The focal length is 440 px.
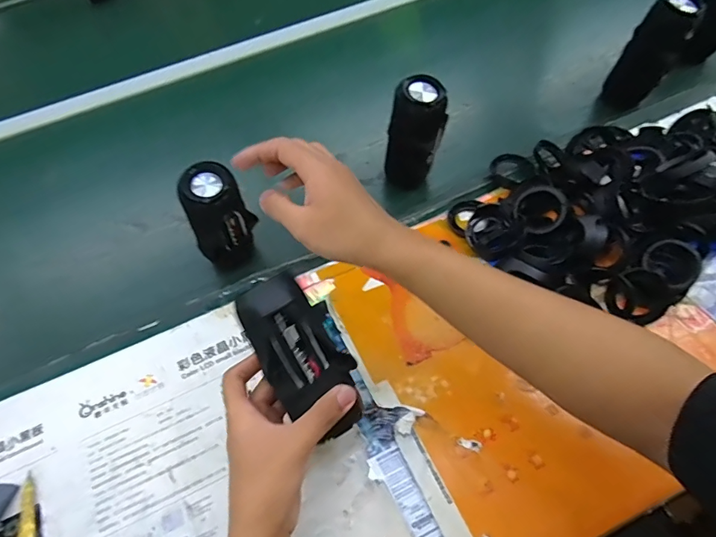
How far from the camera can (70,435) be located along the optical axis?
448 millimetres

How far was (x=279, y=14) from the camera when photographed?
52.01 inches

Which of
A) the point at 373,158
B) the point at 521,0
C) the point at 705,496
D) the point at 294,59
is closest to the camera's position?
the point at 705,496

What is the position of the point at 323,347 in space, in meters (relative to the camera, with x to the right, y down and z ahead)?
(-0.032, 0.068, 0.378)

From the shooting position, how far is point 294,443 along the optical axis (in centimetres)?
35.0

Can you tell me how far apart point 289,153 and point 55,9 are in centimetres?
107.6

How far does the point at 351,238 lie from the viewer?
368 mm

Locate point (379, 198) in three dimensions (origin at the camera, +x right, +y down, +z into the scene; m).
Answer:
(0.031, -0.109, 0.684)

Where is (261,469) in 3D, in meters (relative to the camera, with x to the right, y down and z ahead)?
(-0.077, 0.159, 0.338)

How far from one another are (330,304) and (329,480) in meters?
0.192

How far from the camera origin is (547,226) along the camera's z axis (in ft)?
1.772

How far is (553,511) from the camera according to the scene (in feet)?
1.363

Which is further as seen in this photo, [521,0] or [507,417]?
[521,0]

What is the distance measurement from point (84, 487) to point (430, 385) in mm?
371

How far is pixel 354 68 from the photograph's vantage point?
102.3 cm

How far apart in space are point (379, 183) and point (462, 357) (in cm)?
30.3

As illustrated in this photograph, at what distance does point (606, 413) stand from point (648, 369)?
1.92 inches

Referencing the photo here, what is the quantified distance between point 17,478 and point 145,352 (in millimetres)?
171

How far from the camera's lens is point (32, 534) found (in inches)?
15.66

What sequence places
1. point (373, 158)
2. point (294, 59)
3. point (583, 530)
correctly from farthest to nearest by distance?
point (294, 59) → point (373, 158) → point (583, 530)

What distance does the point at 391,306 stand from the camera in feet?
1.728

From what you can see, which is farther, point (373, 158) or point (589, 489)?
point (373, 158)

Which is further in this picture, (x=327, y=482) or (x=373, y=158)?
(x=373, y=158)
